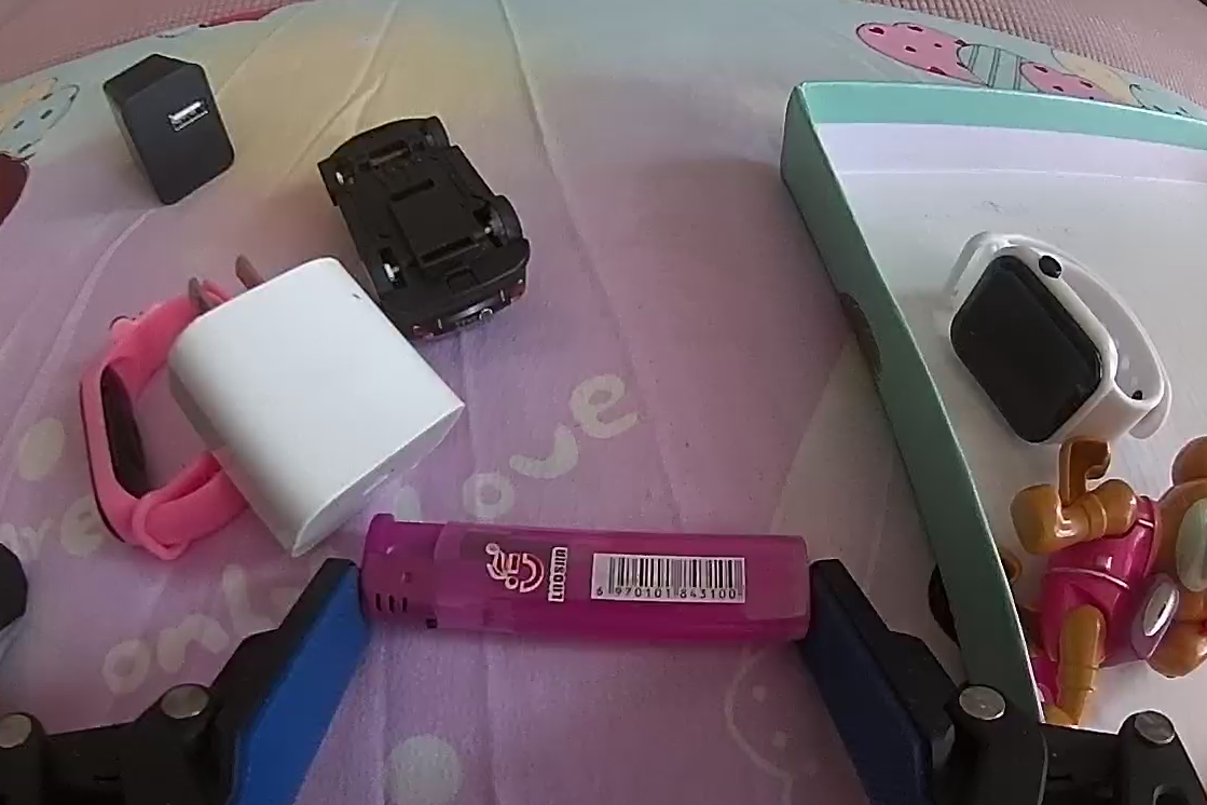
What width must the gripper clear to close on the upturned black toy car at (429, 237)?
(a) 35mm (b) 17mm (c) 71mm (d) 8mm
a
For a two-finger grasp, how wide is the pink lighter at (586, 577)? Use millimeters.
19mm
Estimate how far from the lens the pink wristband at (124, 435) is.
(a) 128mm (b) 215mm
a
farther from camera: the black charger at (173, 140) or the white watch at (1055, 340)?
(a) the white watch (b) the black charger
b
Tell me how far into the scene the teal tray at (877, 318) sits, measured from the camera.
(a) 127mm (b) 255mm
a
